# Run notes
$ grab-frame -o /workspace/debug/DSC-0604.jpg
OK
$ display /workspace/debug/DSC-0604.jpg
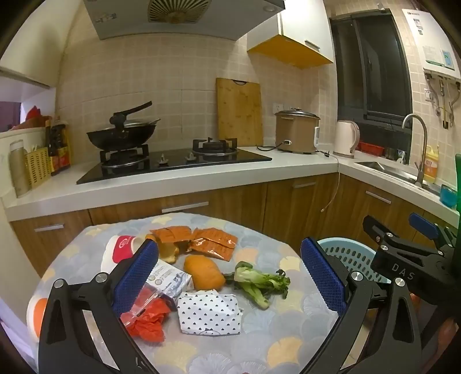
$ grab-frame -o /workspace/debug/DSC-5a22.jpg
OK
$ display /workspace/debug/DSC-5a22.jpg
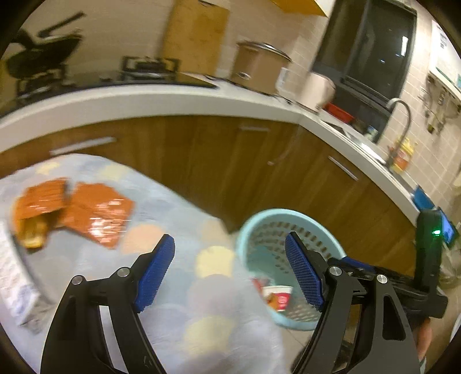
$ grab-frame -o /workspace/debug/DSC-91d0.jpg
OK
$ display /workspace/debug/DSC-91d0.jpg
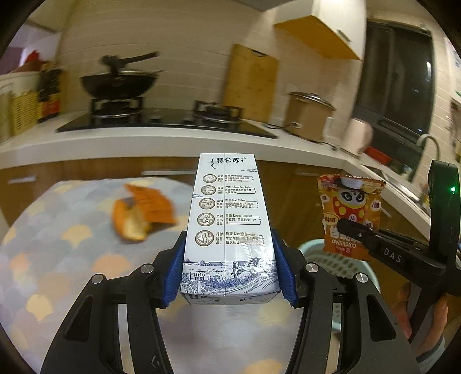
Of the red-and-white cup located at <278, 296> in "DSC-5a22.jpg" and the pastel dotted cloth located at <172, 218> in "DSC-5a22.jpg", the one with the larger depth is the red-and-white cup.
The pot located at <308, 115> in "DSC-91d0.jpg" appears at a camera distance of 77 cm.
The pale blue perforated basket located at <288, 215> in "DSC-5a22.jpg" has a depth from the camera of 39 cm.
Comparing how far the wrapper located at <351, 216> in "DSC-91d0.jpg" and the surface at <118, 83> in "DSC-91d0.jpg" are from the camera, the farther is the surface at <118, 83> in "DSC-91d0.jpg".
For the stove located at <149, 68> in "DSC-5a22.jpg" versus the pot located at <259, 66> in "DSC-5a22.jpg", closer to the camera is the stove.
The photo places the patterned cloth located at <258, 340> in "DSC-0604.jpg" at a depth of 18 cm.
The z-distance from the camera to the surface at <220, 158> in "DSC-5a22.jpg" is 56 cm.
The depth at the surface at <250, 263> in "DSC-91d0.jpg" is 9 cm.
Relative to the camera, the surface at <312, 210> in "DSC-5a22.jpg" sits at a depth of 73 cm.
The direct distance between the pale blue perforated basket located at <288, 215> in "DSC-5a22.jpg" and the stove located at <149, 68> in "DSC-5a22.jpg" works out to 61 cm.
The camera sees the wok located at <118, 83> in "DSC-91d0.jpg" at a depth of 38 cm.
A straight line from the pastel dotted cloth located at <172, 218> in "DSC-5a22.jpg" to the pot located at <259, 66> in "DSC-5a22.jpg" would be 73 cm long.
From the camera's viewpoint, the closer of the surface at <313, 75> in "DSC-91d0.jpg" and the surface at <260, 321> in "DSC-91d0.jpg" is the surface at <260, 321> in "DSC-91d0.jpg".
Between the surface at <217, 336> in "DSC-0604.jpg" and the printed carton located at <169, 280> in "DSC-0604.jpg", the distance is 11 cm.
